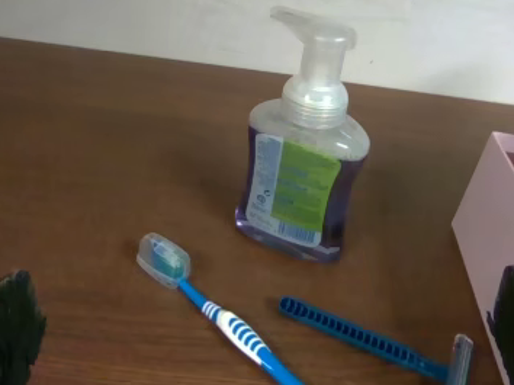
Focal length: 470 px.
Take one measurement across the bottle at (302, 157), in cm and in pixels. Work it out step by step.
Real span: about 16.3 cm
Edge pixels: (283, 250), (332, 22)
Span in pixels = sqrt((332 - 283)^2 + (250 - 22)^2) = 233 px
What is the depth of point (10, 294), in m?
0.086
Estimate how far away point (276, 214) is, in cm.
32.8
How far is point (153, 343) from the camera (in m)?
0.268
